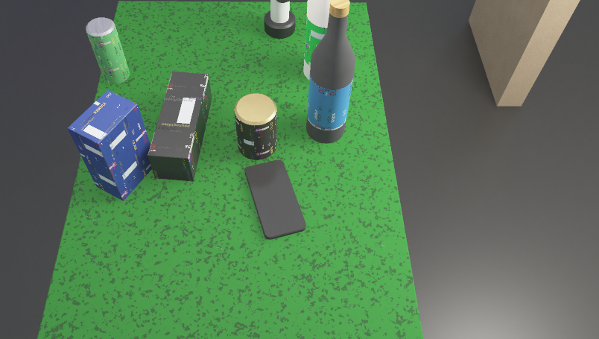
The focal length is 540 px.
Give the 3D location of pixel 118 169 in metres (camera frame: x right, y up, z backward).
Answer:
(-0.299, 0.000, -0.893)

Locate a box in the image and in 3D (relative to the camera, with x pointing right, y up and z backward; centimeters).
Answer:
(181, 127), at (-21.0, 7.5, -95.8)

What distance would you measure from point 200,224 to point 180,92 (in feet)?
0.836

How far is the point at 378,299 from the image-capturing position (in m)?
0.862

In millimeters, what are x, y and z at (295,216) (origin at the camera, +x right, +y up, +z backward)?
(-7, -81, -935)

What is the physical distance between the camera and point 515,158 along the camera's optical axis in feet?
6.076

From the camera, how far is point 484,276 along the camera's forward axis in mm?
1595

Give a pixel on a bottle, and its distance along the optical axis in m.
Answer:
(331, 77), 0.893 m

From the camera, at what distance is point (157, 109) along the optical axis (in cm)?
107.2

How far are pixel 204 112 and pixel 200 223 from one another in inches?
8.87

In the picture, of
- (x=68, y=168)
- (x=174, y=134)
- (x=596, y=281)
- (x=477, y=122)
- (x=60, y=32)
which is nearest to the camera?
(x=174, y=134)

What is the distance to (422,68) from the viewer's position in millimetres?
2088

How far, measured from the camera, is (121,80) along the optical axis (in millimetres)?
1101

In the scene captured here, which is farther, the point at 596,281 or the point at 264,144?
the point at 596,281

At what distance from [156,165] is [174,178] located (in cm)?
4.6

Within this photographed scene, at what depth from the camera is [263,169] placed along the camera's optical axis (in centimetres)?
98.9

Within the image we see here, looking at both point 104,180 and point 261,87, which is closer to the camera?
point 104,180

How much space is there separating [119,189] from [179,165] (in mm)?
108

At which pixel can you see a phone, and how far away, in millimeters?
(275, 200), 952 millimeters

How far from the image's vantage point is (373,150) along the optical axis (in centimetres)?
103.4
